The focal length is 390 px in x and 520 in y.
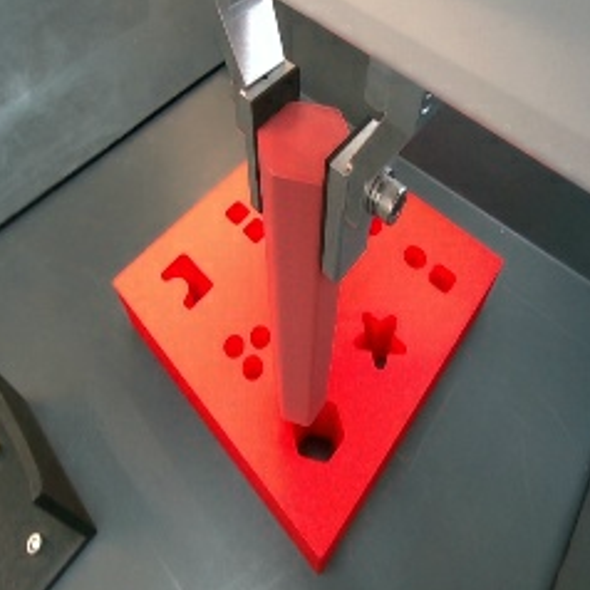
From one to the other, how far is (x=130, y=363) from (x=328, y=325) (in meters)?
0.223

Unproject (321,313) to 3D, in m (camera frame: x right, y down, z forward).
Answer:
(0.011, 0.006, 0.169)

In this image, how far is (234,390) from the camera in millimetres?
266

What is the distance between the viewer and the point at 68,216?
1.365 feet

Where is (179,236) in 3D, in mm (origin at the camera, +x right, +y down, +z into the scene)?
(-100, -38, 333)

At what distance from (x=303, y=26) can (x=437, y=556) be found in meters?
0.431

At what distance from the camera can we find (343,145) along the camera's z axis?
0.122 m

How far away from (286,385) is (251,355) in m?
0.074

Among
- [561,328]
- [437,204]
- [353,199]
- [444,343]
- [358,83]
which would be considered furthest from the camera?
[358,83]

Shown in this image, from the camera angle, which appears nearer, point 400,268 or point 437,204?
point 400,268

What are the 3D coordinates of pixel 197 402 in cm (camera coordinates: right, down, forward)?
(-7.1, 5.9, 27.9)

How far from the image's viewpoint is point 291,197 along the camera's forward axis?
0.425ft

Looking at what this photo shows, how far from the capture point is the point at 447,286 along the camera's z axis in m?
0.318

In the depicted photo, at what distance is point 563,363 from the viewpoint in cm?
32.7

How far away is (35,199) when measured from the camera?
16.71 inches

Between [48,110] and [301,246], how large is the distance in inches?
16.96

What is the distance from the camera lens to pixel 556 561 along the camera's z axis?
0.852 feet

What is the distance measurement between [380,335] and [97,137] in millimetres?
379

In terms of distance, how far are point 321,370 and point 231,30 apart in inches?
4.95

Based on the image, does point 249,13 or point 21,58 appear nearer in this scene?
point 249,13

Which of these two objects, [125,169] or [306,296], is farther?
[125,169]

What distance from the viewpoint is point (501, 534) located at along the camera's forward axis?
26.7 centimetres

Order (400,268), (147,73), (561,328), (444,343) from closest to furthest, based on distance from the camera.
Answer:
(444,343) < (400,268) < (561,328) < (147,73)
